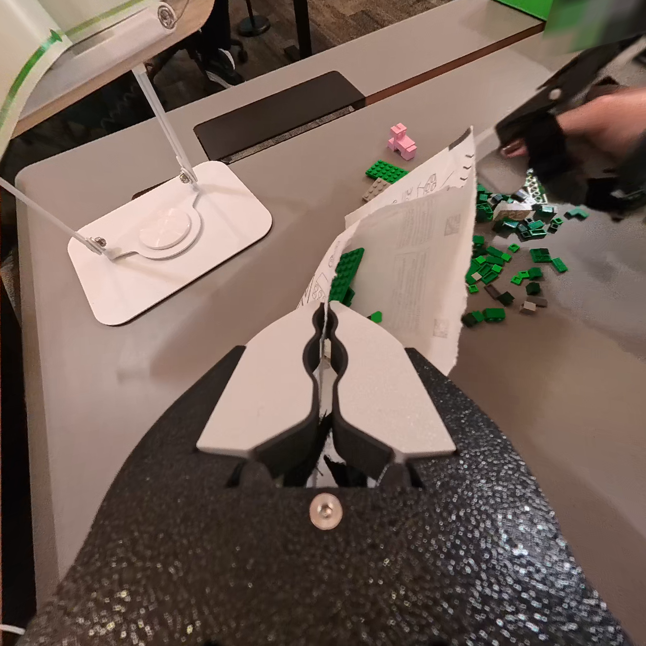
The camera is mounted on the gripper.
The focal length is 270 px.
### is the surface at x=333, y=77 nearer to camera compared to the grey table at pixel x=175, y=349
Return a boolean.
False

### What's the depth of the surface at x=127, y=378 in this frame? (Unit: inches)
10.5 in.

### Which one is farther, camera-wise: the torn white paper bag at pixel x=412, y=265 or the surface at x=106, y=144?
The surface at x=106, y=144.

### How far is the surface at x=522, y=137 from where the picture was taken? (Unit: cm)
21.5 cm.

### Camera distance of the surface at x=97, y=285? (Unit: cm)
31.1 cm.

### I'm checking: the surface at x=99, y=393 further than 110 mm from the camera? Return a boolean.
True

